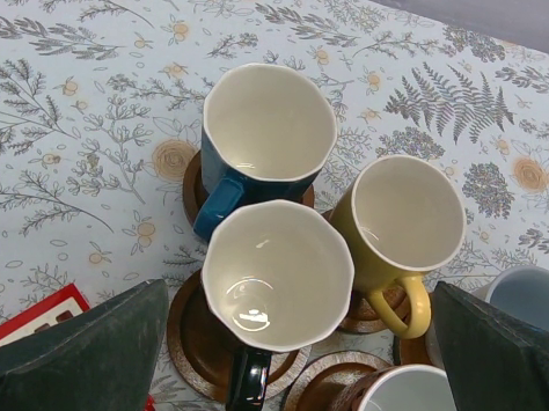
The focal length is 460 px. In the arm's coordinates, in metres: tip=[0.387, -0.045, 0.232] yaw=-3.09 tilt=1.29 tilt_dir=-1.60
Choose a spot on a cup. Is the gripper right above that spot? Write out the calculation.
Cup: at (269, 136)
Going straight down, the gripper lands at: (252, 340)
Gap right in the image ≈ 0.008 m
Gap up in the image ≈ 0.144 m
Image right, in the arm's axes = (cos(yaw), sin(yaw)) = (cos(-3.09), sin(-3.09)) = (-0.999, -0.052)
Image up, in the arm's axes = (-sin(yaw), cos(yaw)) = (0.052, -0.999)
Move = gap right · image right + gap up · image up = 0.008 · (-0.999, -0.052) + 0.144 · (0.052, -0.999) = (-0.001, -0.144) m
Target = tip + move = (0.387, -0.045) + (-0.001, -0.144) = (0.386, -0.189) m
Distance to move = √((-0.001)² + (-0.144)²) = 0.144 m
Lined up (within 0.02 m)? 0.144 ≥ 0.02, so no
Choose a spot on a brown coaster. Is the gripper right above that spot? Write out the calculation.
Brown coaster: at (332, 372)
Going straight down, the gripper lands at: (252, 340)
Gap right in the image ≈ 0.081 m
Gap up in the image ≈ 0.000 m
Image right, in the arm's axes = (cos(yaw), sin(yaw)) = (cos(-3.09), sin(-3.09)) = (-0.999, -0.052)
Image up, in the arm's axes = (-sin(yaw), cos(yaw)) = (0.052, -0.999)
Move = gap right · image right + gap up · image up = 0.081 · (-0.999, -0.052) + 0.000 · (0.052, -0.999) = (-0.081, -0.004) m
Target = tip + move = (0.387, -0.045) + (-0.081, -0.004) = (0.306, -0.049) m
Distance to move = √((-0.081)² + (-0.004)²) = 0.081 m
Lined up (within 0.02 m)? 0.081 ≥ 0.02, so no
